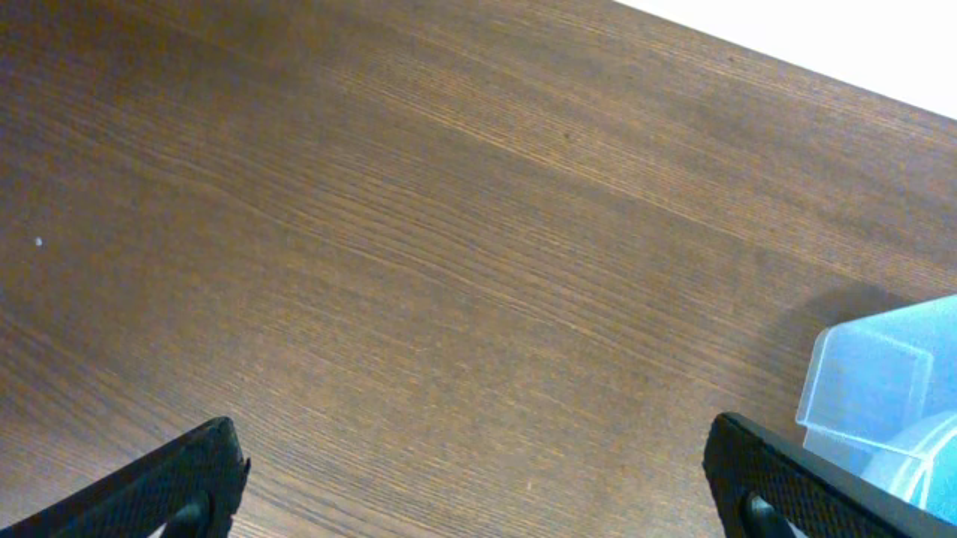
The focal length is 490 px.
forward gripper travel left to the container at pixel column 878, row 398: 6.6 inches
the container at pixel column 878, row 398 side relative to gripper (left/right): right
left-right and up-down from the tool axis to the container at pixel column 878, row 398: right: 10.0 inches, down: 5.3 inches
